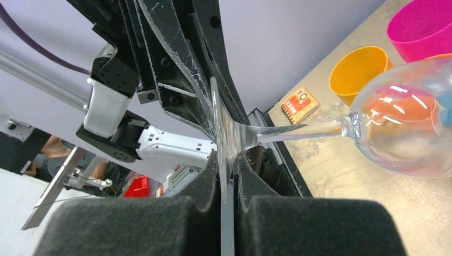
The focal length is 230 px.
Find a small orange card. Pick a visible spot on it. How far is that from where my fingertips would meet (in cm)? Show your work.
Where the fingertips would meet: at (227, 155), depth: about 15.0 cm
Small orange card: at (300, 104), depth: about 61.8 cm
Forward = object depth - fingertip depth = 61.8 - 15.0 = 46.8 cm
Right of the fingertips: about 18.8 cm
Down from the fingertips: about -8.9 cm
Total distance = sqrt(forward^2 + right^2 + down^2) = sqrt(46.8^2 + 18.8^2 + (-8.9)^2) = 51.2 cm
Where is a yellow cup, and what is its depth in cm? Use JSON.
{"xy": [366, 62], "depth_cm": 35.0}
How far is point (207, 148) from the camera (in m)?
0.472
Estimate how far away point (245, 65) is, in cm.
68.1
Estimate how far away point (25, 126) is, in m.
0.908
